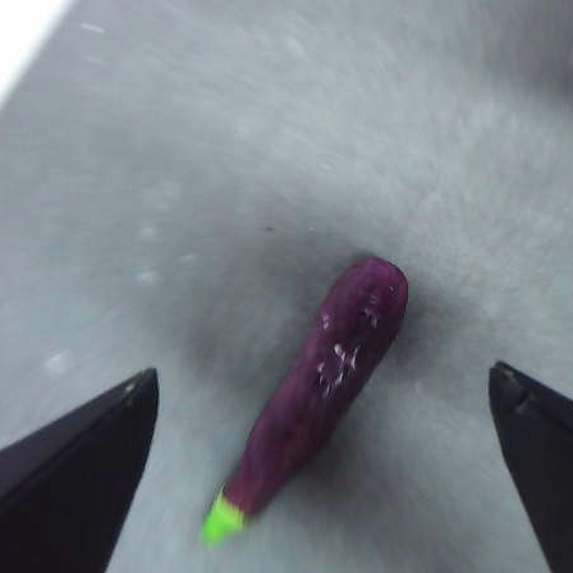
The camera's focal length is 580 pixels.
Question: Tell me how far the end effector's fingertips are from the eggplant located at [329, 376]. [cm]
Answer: roughly 16.0 centimeters

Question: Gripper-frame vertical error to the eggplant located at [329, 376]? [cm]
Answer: down: 8.1 centimeters

